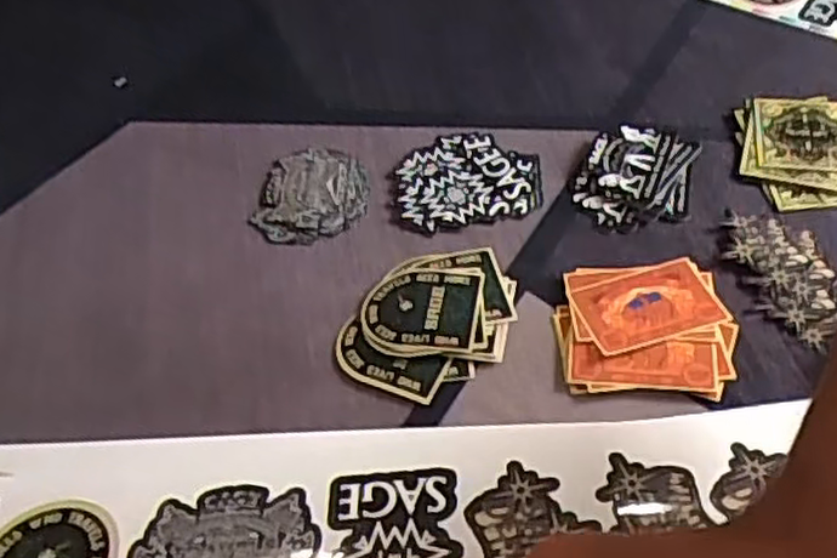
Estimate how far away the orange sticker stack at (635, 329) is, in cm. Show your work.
Edge pixels: (555, 329), (739, 329)
Actual size: about 10.5 cm
Size in pixels = 739 - 555 = 184 px
Focal length: about 850 px
Distance = focal length * actual size / size in pixels = 850 * 10.5 / 184 = 48.5 cm
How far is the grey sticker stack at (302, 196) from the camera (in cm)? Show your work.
Edge pixels: (258, 198), (369, 198)
Actual size: about 7.4 cm
Size in pixels = 369 - 258 = 111 px
Distance = focal length * actual size / size in pixels = 850 * 7.4 / 111 = 56.7 cm
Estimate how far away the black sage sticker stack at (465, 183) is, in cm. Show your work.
Edge pixels: (391, 193), (540, 166)
Actual size: about 10.1 cm
Size in pixels = sqrt((540 - 391)^2 + (193 - 166)^2) = 151 px
Distance = focal length * actual size / size in pixels = 850 * 10.1 / 151 = 56.9 cm
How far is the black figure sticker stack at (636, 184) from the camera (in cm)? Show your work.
Edge pixels: (573, 178), (689, 178)
Actual size: about 7.7 cm
Size in pixels = 689 - 573 = 116 px
Distance = focal length * actual size / size in pixels = 850 * 7.7 / 116 = 56.4 cm
